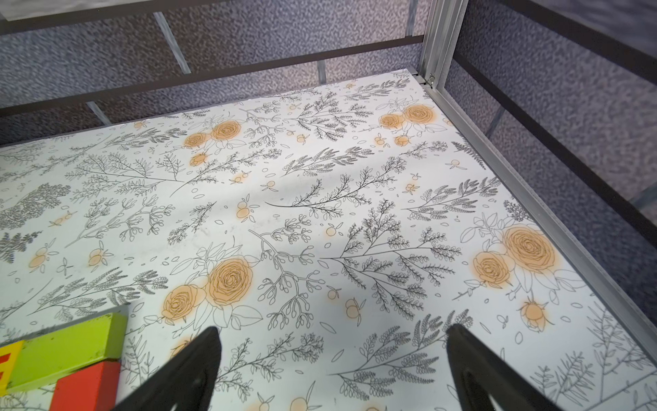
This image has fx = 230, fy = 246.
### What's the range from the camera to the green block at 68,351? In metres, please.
It's roughly 0.159 m from the lens.

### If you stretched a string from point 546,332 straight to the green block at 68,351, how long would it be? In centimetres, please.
It comes to 33.5 cm.

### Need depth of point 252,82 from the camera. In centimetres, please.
About 38.2 cm from the camera.

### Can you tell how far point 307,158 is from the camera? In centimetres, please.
27.7 cm.

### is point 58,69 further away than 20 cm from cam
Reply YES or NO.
YES

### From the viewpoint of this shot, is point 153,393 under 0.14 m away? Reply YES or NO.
YES

